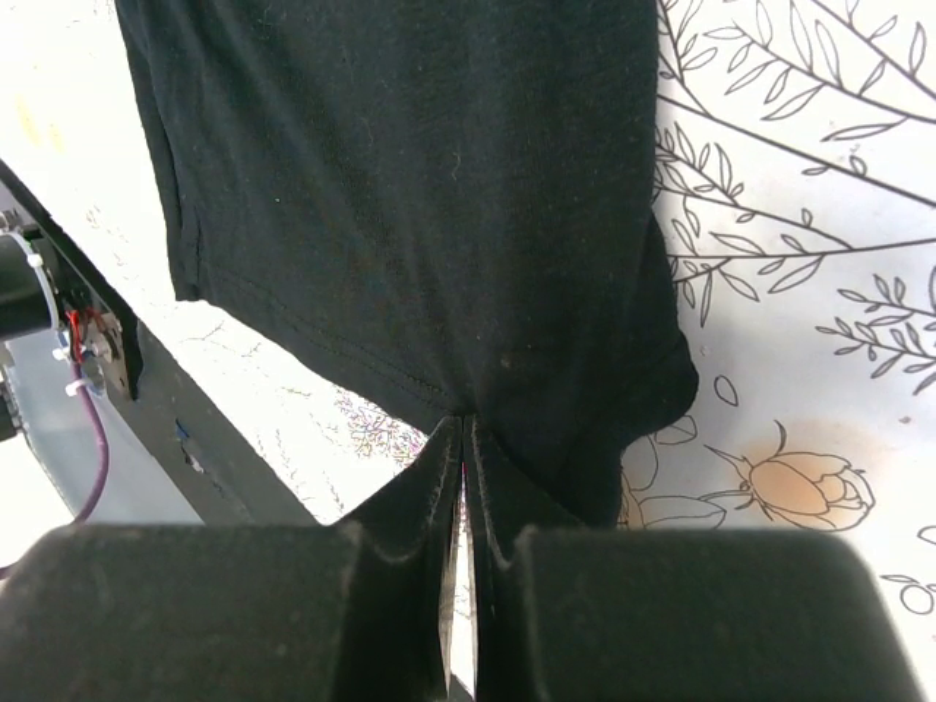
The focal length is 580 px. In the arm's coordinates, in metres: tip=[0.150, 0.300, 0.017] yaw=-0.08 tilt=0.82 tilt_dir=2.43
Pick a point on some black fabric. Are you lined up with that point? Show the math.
Black fabric: at (404, 183)
Going straight down, the gripper lands at: (478, 422)
Offset right in the picture ≈ -0.019 m
Offset up in the picture ≈ 0.061 m
Picture right, in the arm's axes = (cos(yaw), sin(yaw)) = (cos(-0.08), sin(-0.08)) = (0.997, -0.080)
Picture up, in the arm's axes = (-sin(yaw), cos(yaw)) = (0.080, 0.997)
Move = offset right × picture right + offset up × picture up = -0.019 × (0.997, -0.080) + 0.061 × (0.080, 0.997) = (-0.014, 0.062) m
New position = tip + move = (0.150, 0.300) + (-0.014, 0.062) = (0.136, 0.362) m
Length of the move = √((-0.014)² + 0.062²) = 0.064 m
Lined up (within 0.02 m)? 0.064 ≥ 0.02, so no
